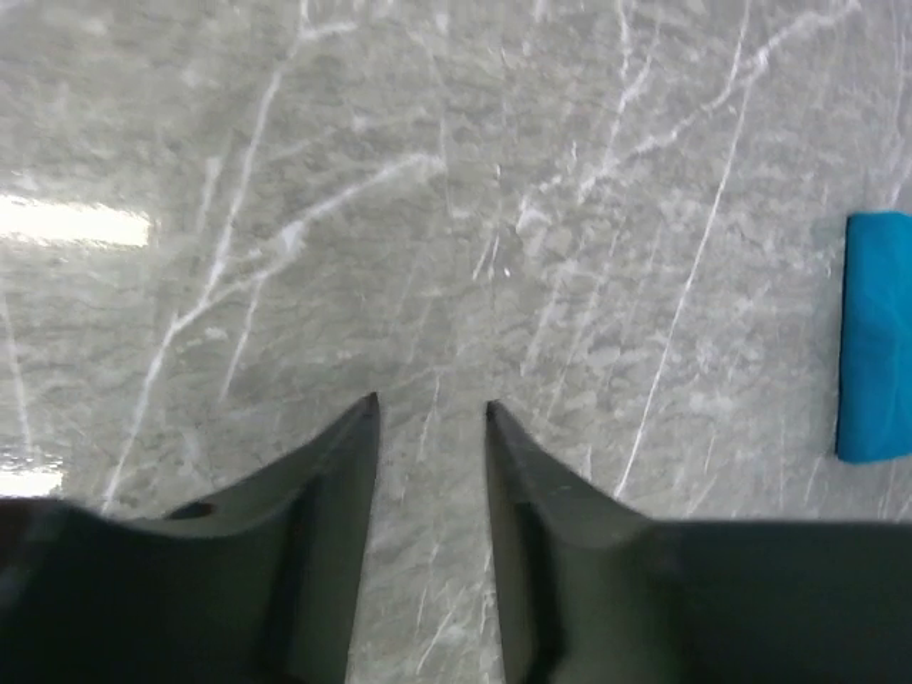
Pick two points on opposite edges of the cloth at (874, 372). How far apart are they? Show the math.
Real size: about 21.1 cm
Opposite edges: (874, 213), (874, 460)
Apparent size = 460 - 213 = 247 px
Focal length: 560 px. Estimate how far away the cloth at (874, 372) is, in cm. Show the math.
Depth = focal length * real size / apparent size = 560 * 21.1 / 247 = 47.8 cm
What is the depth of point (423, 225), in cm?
29.1
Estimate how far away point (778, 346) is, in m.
0.444
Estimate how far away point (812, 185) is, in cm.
45.4
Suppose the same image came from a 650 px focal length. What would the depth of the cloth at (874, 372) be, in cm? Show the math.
Depth = focal length * real size / apparent size = 650 * 21.1 / 247 = 55.5 cm
